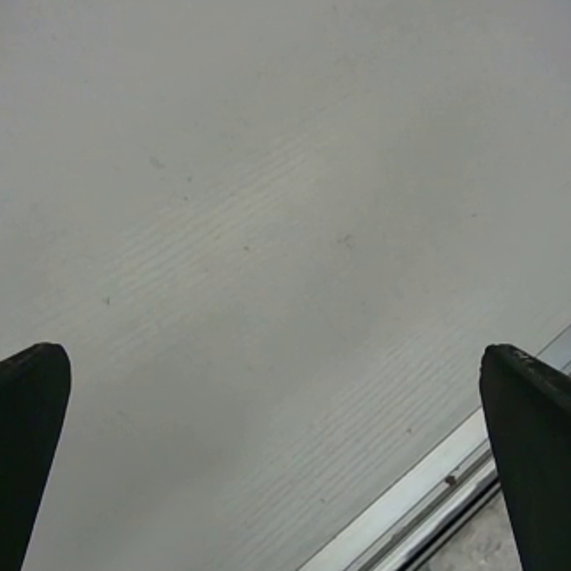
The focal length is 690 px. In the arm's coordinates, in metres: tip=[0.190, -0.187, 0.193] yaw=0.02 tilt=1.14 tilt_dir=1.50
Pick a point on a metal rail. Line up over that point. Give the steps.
Metal rail: at (443, 480)
Going straight down, the gripper lands at: (208, 411)
Error right in the picture ≈ 0.122 m
Error up in the picture ≈ -0.034 m
Picture right, in the arm's axes = (cos(yaw), sin(yaw)) = (cos(0.02), sin(0.02)) = (1.000, 0.020)
Picture up, in the arm's axes = (-sin(yaw), cos(yaw)) = (-0.020, 1.000)
Move = error right · picture right + error up · picture up = 0.122 · (1.000, 0.020) + (-0.034) · (-0.020, 1.000) = (0.123, -0.032) m
Target = tip + move = (0.190, -0.187) + (0.123, -0.032) = (0.313, -0.219) m
Length of the move = √(0.123² + (-0.032)²) = 0.127 m
Lined up before the move (within 0.02 m)? 0.127 ≥ 0.02, so no
